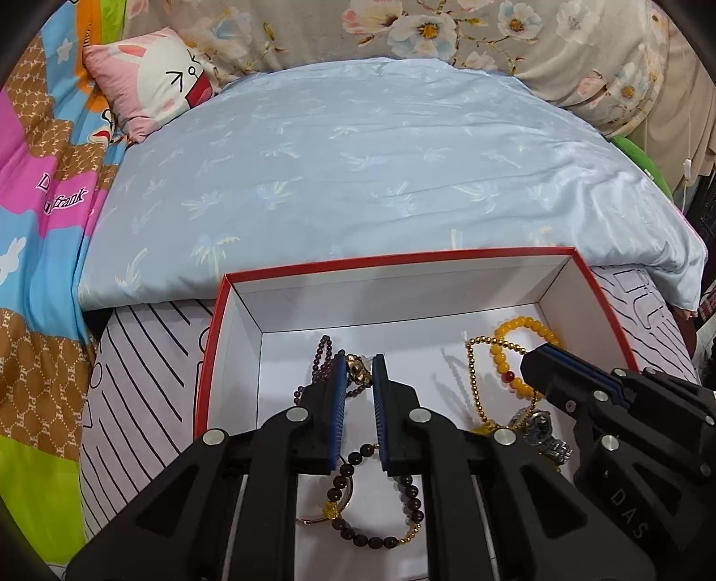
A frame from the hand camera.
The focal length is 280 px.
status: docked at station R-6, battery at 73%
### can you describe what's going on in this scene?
a black gripper is reaching over a shallow white container with a red edge that holds some jewelry. it's sitting by a bed with a pale blue cover, with a pink cartoon cushion and floral fabric further back.

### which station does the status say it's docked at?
station R-6

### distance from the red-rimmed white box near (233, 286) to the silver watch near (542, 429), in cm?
19.8 centimetres

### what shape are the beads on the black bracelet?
the beads are round, like little balls.

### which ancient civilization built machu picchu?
the inca built machu picchu in the 15th century.

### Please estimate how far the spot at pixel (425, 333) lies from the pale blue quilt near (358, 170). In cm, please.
16.7 centimetres

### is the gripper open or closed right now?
open a little

